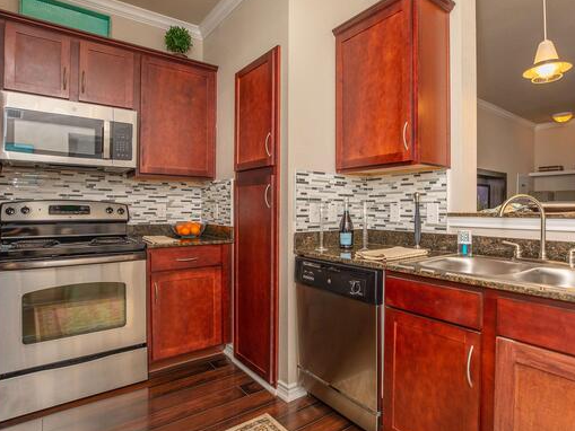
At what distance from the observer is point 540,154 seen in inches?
237

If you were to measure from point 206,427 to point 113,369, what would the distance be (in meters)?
0.77

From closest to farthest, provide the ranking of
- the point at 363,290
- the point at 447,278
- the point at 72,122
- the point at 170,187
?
the point at 447,278, the point at 363,290, the point at 72,122, the point at 170,187

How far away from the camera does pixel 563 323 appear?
1.05 m

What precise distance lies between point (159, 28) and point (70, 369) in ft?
8.88

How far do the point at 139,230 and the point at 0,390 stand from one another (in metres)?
1.33

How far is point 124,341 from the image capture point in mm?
2287

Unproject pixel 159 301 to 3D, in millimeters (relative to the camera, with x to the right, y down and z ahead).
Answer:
(-858, 582, 2438)

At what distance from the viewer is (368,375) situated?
1.65 metres

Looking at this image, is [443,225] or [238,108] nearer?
[443,225]

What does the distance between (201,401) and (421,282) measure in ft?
4.89

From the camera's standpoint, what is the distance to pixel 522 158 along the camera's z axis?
5804mm

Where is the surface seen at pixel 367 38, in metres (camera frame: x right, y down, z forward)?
(0.48, -1.04, 2.04)

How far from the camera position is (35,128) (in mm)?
2287

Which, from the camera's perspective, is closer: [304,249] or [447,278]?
[447,278]

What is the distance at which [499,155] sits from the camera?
210 inches

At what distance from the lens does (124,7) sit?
9.46 ft

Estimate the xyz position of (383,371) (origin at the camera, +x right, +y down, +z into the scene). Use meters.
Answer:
(0.44, 0.71, 1.61)

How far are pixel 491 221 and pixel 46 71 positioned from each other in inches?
112

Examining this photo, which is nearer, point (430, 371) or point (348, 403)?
point (430, 371)

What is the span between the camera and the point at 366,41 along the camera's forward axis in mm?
2049

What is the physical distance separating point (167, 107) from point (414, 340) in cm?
238

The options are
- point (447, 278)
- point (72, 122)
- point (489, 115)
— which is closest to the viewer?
point (447, 278)
